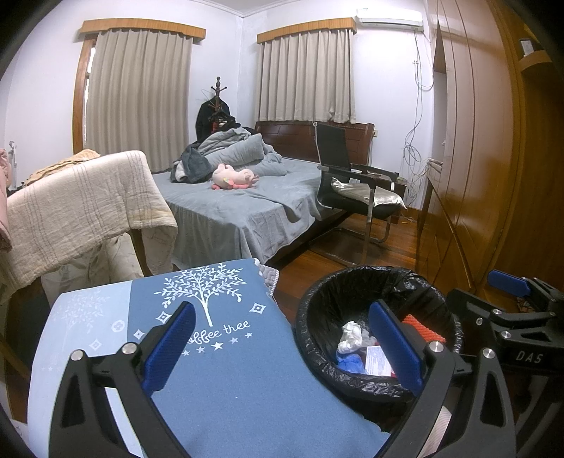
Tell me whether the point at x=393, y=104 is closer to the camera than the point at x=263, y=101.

yes

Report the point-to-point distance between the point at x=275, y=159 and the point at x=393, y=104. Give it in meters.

As the crow flies, the point at x=275, y=159 to the point at x=393, y=104 is 1.6 m.

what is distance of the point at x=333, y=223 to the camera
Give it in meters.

Along the camera's viewing axis, the point at x=333, y=223 is 1.9 m out.

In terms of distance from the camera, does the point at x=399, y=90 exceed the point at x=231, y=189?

yes

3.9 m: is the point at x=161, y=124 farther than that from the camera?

no

